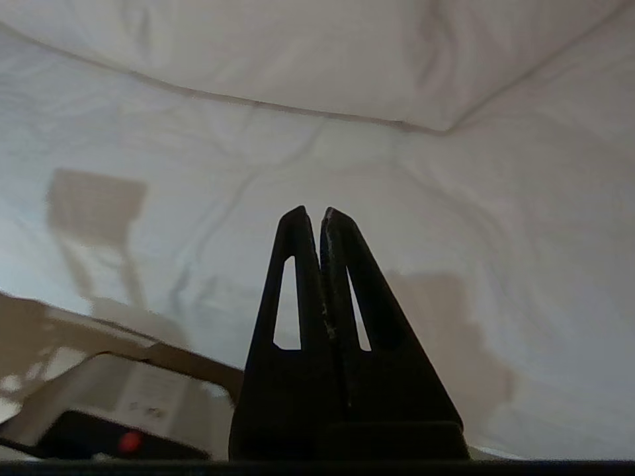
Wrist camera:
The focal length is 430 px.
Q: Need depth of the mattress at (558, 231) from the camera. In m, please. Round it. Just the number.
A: 0.46
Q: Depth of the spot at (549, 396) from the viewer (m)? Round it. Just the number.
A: 0.41
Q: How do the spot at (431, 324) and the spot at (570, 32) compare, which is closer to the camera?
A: spot at (431, 324)
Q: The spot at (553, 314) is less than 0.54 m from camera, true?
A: Yes
